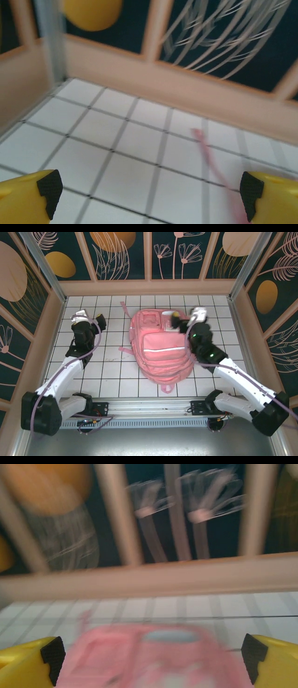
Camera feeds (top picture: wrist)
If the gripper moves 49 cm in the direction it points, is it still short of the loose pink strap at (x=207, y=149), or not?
No
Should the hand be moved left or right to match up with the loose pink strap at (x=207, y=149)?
Right
